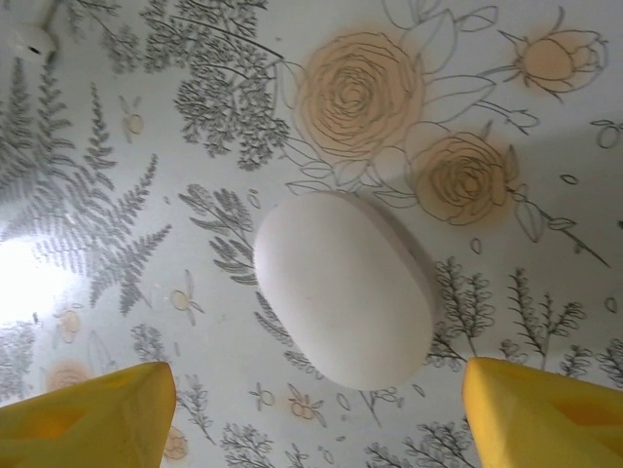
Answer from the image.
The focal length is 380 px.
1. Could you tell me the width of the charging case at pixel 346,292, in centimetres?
6.4 centimeters
